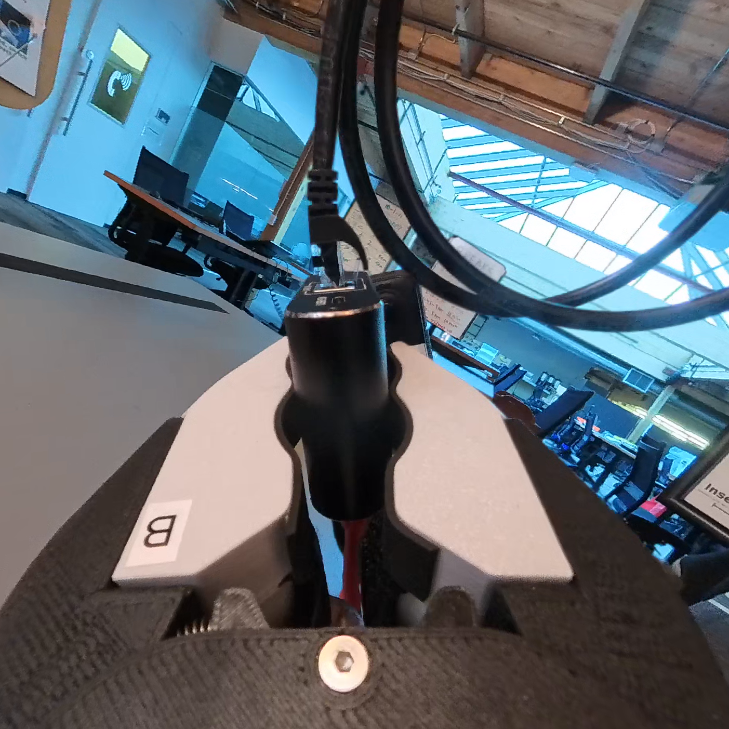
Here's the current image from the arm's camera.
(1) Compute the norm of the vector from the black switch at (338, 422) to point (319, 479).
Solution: About 1.7 cm
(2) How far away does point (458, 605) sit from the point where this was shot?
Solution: About 5.8 cm
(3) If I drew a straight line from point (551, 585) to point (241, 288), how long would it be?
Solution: About 368.3 cm
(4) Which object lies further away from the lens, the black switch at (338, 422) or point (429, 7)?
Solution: Point (429, 7)
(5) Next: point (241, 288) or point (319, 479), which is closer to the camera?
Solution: Point (319, 479)
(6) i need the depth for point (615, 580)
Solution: About 6.3 cm
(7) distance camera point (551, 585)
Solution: About 6.2 cm
